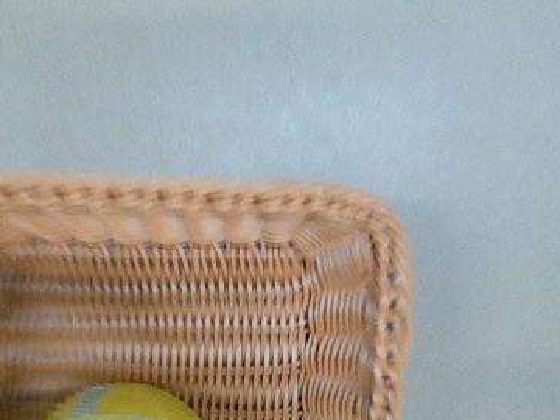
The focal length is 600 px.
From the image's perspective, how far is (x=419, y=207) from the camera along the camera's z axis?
349 millimetres

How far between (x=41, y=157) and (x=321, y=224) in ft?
0.513

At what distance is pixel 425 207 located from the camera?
1.146 feet

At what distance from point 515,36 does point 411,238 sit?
0.416 feet

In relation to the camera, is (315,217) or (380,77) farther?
(380,77)

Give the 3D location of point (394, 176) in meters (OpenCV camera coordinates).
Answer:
(0.064, -0.018, 0.347)

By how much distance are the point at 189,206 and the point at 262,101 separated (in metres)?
0.087

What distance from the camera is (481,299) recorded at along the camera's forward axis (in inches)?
13.93

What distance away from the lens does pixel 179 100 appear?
1.088 feet

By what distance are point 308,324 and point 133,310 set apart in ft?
0.322

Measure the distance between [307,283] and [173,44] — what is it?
150 mm

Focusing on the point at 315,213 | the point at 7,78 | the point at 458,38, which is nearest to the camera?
the point at 315,213

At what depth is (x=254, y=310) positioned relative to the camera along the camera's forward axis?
33.3 centimetres

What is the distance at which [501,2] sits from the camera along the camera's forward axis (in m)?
0.352

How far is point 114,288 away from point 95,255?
21 mm

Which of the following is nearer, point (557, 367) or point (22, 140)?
point (22, 140)

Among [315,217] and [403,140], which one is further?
[403,140]

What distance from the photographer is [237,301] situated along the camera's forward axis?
1.092 feet

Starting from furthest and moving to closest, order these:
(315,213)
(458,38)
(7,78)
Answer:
1. (458,38)
2. (7,78)
3. (315,213)

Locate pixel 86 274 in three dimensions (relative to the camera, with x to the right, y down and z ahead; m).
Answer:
(-0.107, 0.036, 0.323)

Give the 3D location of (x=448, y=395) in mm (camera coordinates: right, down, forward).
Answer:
(99, 109, 352)

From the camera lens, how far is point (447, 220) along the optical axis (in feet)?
1.151

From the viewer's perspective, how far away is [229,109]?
335 mm
